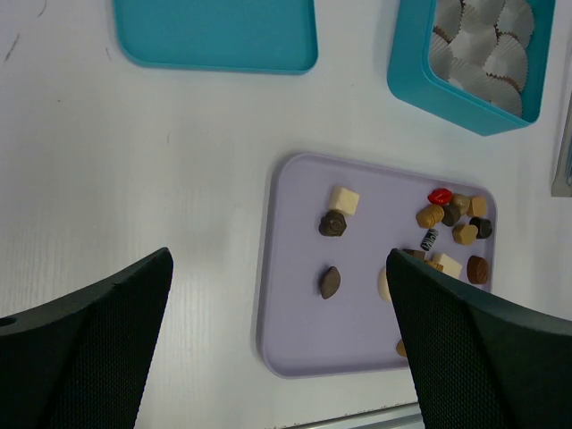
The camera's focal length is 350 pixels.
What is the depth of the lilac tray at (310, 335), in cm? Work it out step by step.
Actual size ≈ 22.2 cm
Edge pixels: (364, 370), (388, 168)
Size in pixels = √((388 − 364)² + (370 − 168)²) = 203 px
Depth = focal length × actual size / size in pixels = 350 × 22.2 / 203 = 38.3 cm
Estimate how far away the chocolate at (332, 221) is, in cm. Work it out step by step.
Actual size ≈ 2.6 cm
Edge pixels: (332, 210), (332, 236)
Size in pixels = 236 − 210 = 26 px
Depth = focal length × actual size / size in pixels = 350 × 2.6 / 26 = 35.0 cm
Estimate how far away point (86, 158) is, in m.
0.277
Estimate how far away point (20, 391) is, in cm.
6.4
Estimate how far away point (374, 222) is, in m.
0.384
